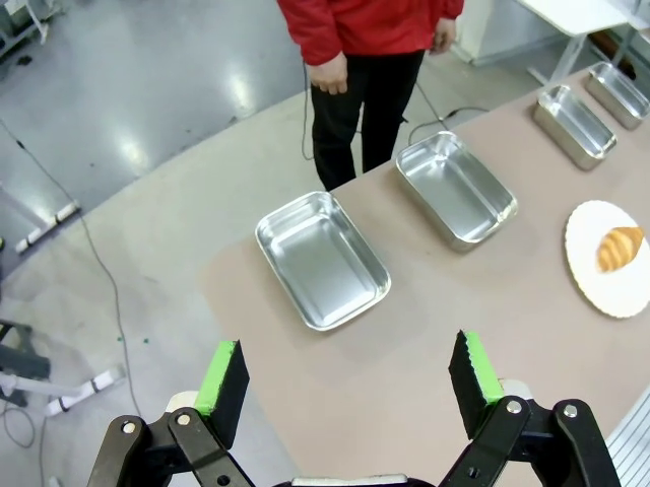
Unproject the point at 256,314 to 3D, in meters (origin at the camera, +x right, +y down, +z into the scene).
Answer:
(-0.098, 0.093, 0.516)

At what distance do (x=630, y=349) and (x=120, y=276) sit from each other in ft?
6.015

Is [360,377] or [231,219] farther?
[231,219]

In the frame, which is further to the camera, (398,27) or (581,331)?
(398,27)

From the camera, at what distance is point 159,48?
7.319 ft

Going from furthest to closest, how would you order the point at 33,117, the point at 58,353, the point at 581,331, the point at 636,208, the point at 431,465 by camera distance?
the point at 33,117, the point at 58,353, the point at 636,208, the point at 581,331, the point at 431,465

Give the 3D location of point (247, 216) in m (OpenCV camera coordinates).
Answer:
(-0.350, -0.146, 1.629)

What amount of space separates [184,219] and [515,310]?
4.926ft

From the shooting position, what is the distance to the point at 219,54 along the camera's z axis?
2122 mm

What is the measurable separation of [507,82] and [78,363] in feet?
9.070

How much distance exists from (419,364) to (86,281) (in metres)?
1.671

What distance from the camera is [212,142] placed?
182.0 cm

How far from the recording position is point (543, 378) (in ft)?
1.488

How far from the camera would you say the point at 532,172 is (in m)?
0.598

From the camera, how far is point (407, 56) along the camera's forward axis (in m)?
0.898

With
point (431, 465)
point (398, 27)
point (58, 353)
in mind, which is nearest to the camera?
point (431, 465)

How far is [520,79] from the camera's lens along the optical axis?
1.908 meters

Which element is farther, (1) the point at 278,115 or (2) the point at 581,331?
(1) the point at 278,115

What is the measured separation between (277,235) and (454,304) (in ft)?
0.922

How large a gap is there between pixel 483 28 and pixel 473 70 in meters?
0.280

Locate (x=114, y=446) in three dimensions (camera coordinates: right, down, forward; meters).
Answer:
(-0.056, 0.053, 0.077)

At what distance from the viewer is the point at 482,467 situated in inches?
2.69

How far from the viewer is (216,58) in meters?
2.108
